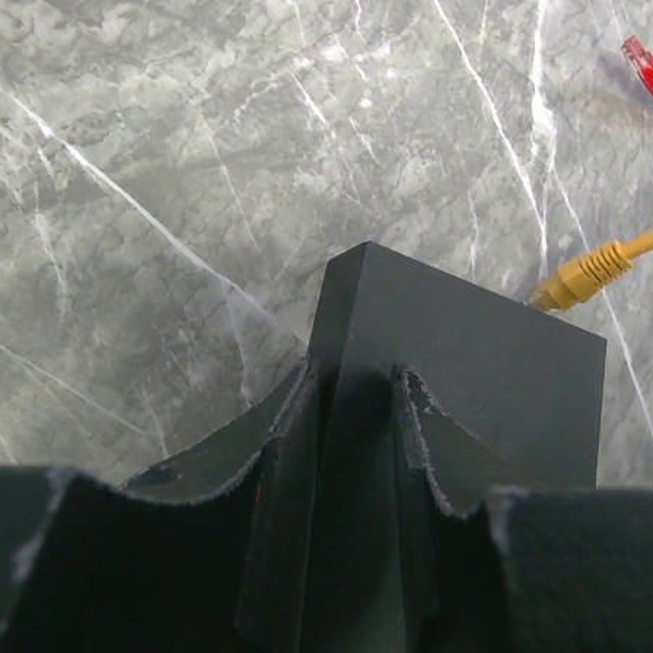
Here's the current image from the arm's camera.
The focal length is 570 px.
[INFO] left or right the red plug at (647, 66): right
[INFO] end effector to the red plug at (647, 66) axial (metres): 0.180
